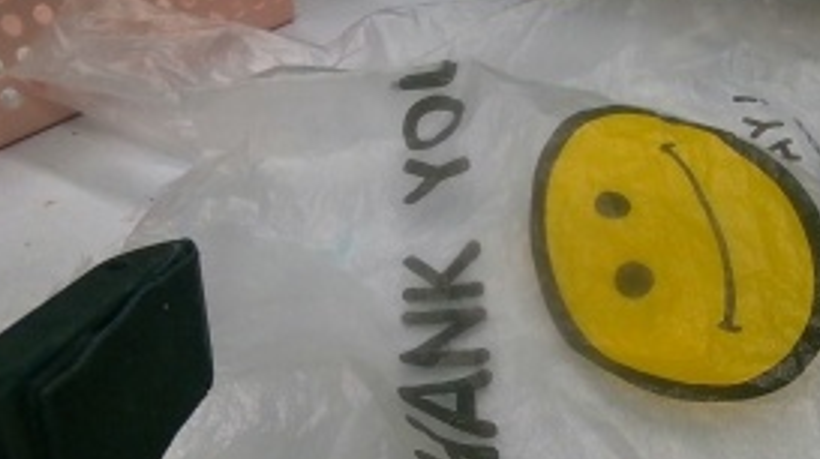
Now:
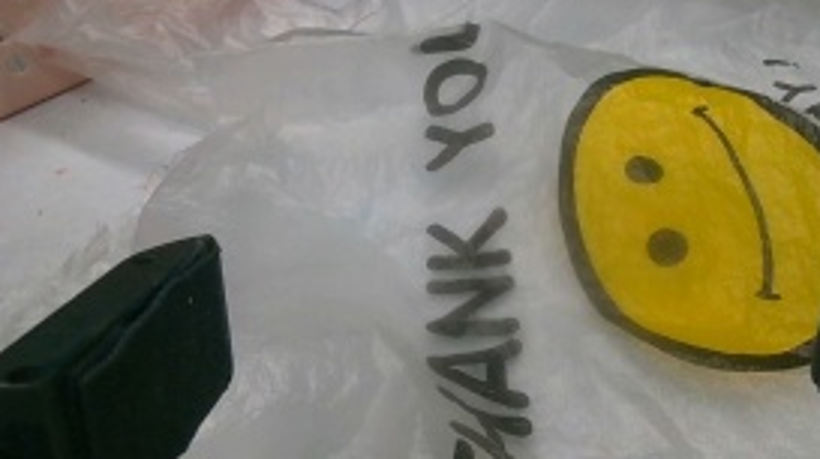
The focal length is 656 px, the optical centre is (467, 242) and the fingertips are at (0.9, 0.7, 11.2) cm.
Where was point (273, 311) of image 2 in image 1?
[247, 342]
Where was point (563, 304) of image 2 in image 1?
[533, 335]
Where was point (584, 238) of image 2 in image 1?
[554, 271]
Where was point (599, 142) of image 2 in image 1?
[570, 177]
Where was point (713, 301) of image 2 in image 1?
[676, 332]
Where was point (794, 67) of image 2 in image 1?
[762, 103]
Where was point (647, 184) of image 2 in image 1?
[615, 218]
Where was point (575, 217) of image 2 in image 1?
[546, 250]
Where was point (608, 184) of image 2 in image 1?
[578, 218]
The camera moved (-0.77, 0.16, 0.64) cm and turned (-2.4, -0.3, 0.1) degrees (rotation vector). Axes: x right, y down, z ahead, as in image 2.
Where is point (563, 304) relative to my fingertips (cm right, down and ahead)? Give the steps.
Match in image 1: (533, 335)
Lens distortion: small
Corrected for the turn = (533, 335) rotated by (2.4, 0.3, -0.1) degrees = (536, 307)
Shift in x = 536 - 563 = -27 px
Pixels from centre = 536 - 467 = 69 px
Depth = (focal length * move right - pixels from centre * move ahead) / shift = (656 * (-0.77) - 69 * 0.64) / (-27) = (-505.12 - 44.16) / (-27) = -549.28 / (-27) = 20.3 cm
Right of the camera = (x - centre x) * depth / focal length = (563 - 467) * 20.3 / 656 = 3.0 cm
Down from the camera = (y - centre y) * depth / focal length = (304 - 242) * 20.3 / 656 = 1.9 cm
From the fingertips = (right, down, depth) - fingertips = (3.0, 1.9, 20.3) - (0.9, 0.7, 11.2) = (2.1, 1.2, 9.1) cm
Would the fingertips close on that exact spot? no
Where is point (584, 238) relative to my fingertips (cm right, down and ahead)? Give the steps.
Match in image 1: (554, 271)
Lens distortion: small
Corrected for the turn = (554, 271) rotated by (2.4, 0.3, -0.1) degrees = (557, 243)
Shift in x = 557 - 584 = -27 px
Pixels from centre = 557 - 467 = 90 px
Depth = (focal length * move right - pixels from centre * move ahead) / shift = (656 * (-0.77) - 90 * 0.64) / (-27) = (-505.12 - 57.6) / (-27) = -562.72 / (-27) = 20.8 cm
Right of the camera = (x - centre x) * depth / focal length = (584 - 467) * 20.8 / 656 = 3.7 cm
Down from the camera = (y - centre y) * depth / focal length = (238 - 242) * 20.8 / 656 = -0.1 cm
From the fingertips = (right, down, depth) - fingertips = (3.7, -0.1, 20.8) - (0.9, 0.7, 11.2) = (2.8, -0.8, 9.6) cm
Would the fingertips close on that exact spot? no
